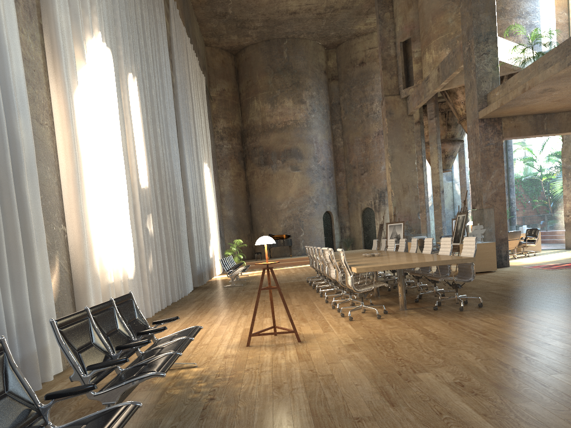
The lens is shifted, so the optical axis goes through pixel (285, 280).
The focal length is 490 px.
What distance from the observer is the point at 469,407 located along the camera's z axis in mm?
3250

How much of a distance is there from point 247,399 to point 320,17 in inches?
930

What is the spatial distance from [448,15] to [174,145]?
9978 millimetres

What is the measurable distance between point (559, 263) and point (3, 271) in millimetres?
12455

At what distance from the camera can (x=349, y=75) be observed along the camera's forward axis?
26422mm

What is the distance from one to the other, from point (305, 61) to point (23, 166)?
23744 mm

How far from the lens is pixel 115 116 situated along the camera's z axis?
7.69 meters

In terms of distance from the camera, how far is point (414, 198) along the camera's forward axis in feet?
64.2

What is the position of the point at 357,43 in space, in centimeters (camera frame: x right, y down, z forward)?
(378, -1248, 2585)

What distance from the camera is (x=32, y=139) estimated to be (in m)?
4.76

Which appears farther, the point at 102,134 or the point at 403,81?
the point at 403,81

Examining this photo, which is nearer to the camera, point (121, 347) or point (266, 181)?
point (121, 347)

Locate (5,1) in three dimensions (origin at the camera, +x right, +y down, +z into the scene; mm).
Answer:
(-2592, -2581, 4532)

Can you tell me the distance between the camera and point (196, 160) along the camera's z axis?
1631cm

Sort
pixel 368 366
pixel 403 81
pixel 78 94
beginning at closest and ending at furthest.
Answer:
pixel 368 366 → pixel 78 94 → pixel 403 81

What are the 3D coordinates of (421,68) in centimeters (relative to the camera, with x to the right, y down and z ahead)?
(510, -793, 1833)

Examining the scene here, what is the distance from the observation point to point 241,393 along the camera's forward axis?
4.00 meters

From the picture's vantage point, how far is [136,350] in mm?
4323

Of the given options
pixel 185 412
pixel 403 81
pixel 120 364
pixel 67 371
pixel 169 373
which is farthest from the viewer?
pixel 403 81

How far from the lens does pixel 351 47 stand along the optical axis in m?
26.1

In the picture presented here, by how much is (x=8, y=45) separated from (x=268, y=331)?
13.9 feet

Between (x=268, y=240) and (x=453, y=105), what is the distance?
14.1 m

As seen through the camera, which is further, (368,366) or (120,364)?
(368,366)
